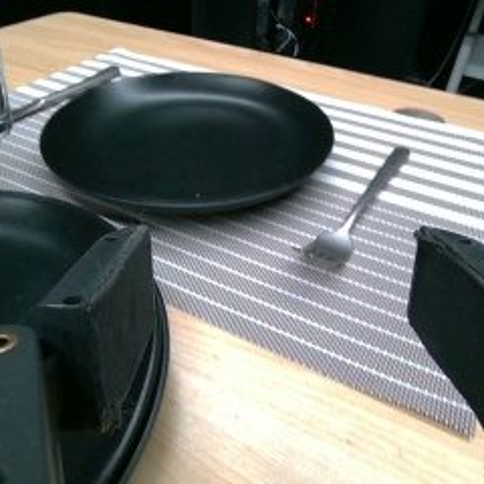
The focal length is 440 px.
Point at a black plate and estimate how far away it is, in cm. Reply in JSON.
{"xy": [186, 142], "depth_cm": 34.1}
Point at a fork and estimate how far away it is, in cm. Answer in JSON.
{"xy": [329, 251], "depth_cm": 25.8}
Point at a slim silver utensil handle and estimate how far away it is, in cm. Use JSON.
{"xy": [398, 156], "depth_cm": 34.5}
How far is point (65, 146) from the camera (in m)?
0.31
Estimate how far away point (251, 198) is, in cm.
25.8
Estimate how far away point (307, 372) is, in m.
0.20
